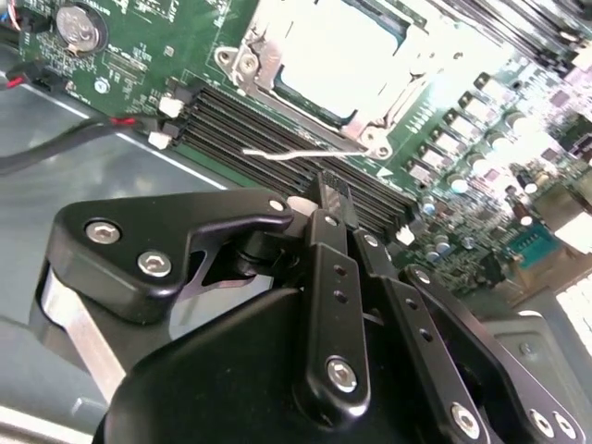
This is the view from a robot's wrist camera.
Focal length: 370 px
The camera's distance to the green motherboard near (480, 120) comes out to 180 mm.
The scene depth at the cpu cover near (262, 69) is 173 mm.
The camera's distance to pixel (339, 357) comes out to 67 mm.
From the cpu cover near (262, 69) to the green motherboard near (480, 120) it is 110 mm.
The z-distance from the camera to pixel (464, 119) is 175 mm.
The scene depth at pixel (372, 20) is 154 mm.
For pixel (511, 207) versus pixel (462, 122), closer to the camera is pixel (462, 122).
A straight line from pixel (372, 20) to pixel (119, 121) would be 124 mm long.
